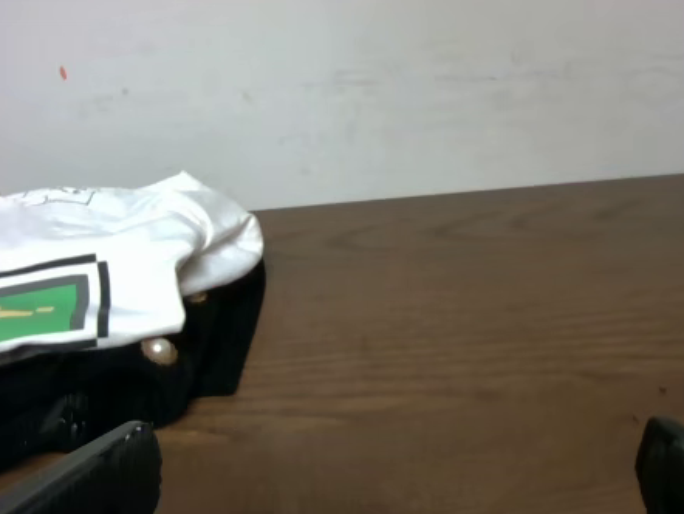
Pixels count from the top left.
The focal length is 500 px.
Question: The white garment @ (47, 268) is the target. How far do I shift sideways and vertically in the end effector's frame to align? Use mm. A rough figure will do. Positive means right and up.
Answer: -218, -69

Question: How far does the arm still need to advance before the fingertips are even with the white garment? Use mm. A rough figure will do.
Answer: 214

